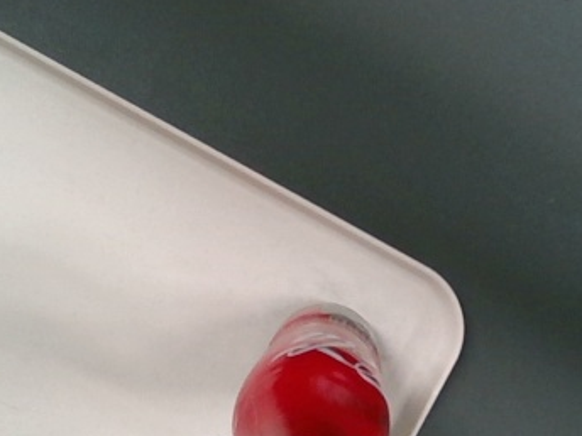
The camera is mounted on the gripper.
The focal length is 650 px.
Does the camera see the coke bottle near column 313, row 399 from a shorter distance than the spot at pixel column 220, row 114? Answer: Yep
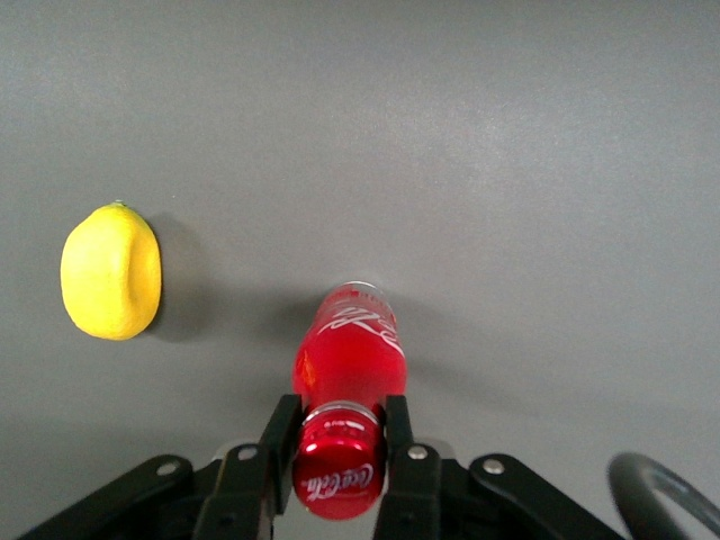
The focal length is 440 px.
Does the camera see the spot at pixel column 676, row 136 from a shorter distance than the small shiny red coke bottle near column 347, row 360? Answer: Nope
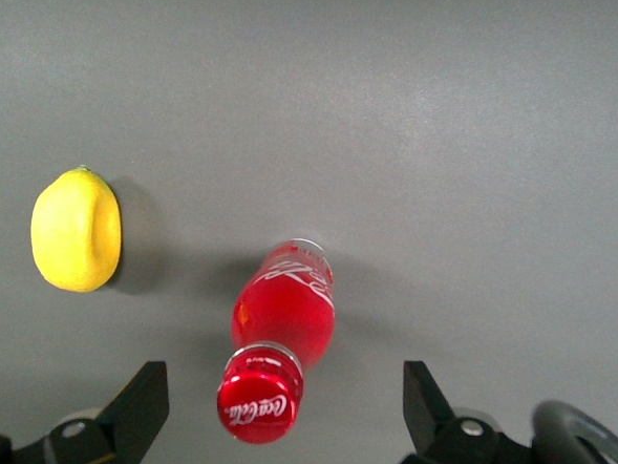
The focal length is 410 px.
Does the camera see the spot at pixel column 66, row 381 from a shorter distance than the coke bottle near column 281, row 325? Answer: Nope
